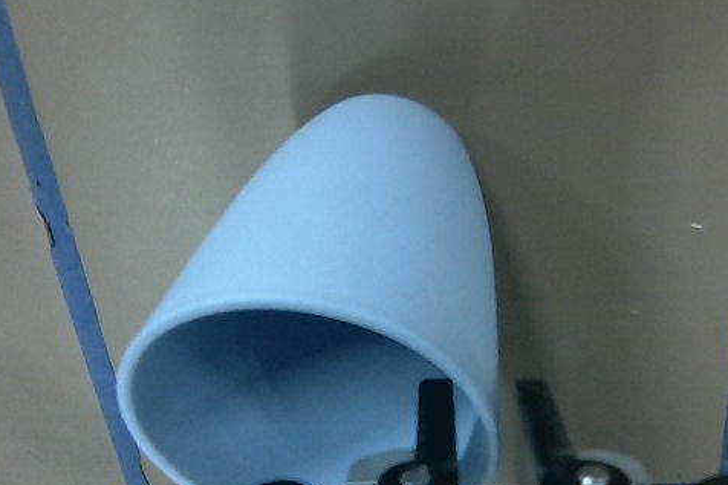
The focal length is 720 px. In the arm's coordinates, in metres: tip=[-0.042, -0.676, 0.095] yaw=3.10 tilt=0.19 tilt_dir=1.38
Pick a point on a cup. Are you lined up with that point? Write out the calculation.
Cup: pixel (335, 291)
Where the gripper would land: (486, 420)
Gap right in the image ~ -0.029 m
Gap up in the image ~ 0.037 m
Image right, in the arm's axes = (cos(yaw), sin(yaw)) = (cos(3.10), sin(3.10)) = (-0.999, 0.042)
Image up, in the arm's axes = (-sin(yaw), cos(yaw)) = (-0.042, -0.999)
Move = gap right * image right + gap up * image up = -0.029 * (-0.999, 0.042) + 0.037 * (-0.042, -0.999) = (0.027, -0.038) m
Goal = tip + move = (-0.042, -0.676) + (0.027, -0.038) = (-0.015, -0.714) m
Distance to move = sqrt(0.027**2 + (-0.038)**2) = 0.047 m
Lined up (within 0.02 m)? 0.047 >= 0.02, so no
